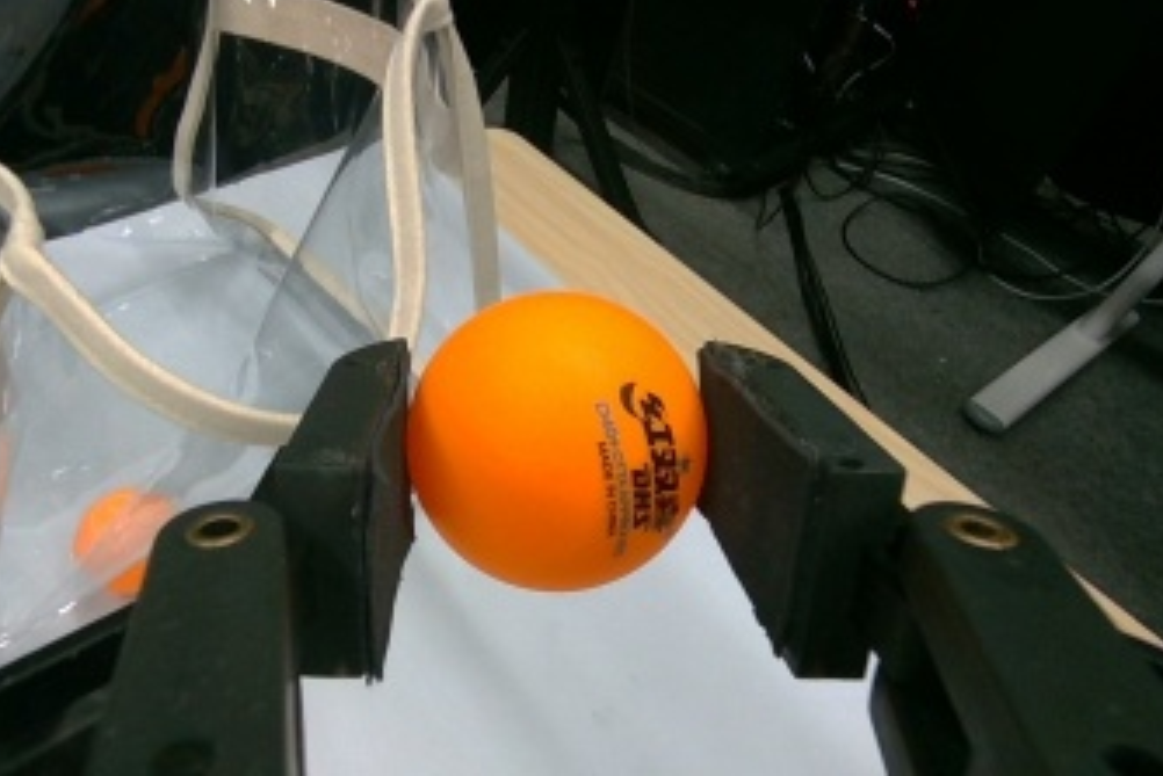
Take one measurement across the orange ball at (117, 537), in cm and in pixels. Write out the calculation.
Real size ≈ 3.2 cm
Edge pixels: (101, 575), (137, 492)
Size in the image = √((137 − 101)² + (575 − 492)²) = 90 px
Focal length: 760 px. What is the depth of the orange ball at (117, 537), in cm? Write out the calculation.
Depth = focal length × real size / size in the image = 760 × 3.2 / 90 = 27.0 cm
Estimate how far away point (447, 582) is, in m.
0.316
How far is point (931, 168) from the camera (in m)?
1.747
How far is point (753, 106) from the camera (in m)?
1.521
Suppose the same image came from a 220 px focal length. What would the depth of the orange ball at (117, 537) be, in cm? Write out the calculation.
Depth = focal length × real size / size in the image = 220 × 3.2 / 90 = 7.8 cm
